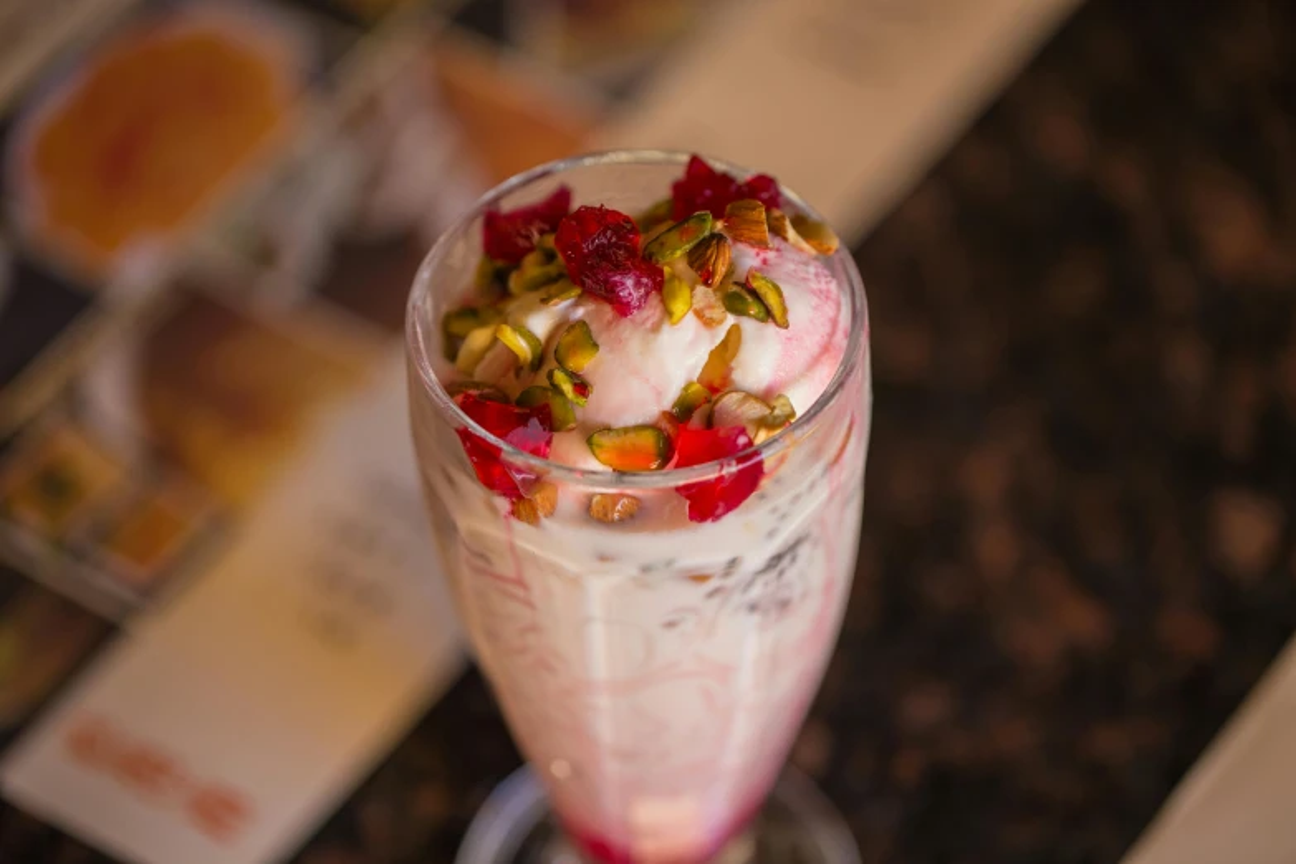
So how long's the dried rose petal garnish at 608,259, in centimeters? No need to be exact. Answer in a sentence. Measured along its longest side, the dried rose petal garnish at 608,259 is about 2cm.
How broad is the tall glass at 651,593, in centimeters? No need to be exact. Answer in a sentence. Side to side, the width of the tall glass at 651,593 is about 7cm.
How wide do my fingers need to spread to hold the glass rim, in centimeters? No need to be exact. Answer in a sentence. Side to side, the width of the glass rim is about 8cm.
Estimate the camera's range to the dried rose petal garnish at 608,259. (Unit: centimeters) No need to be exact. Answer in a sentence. The distance from the camera to the dried rose petal garnish at 608,259 is 36cm.
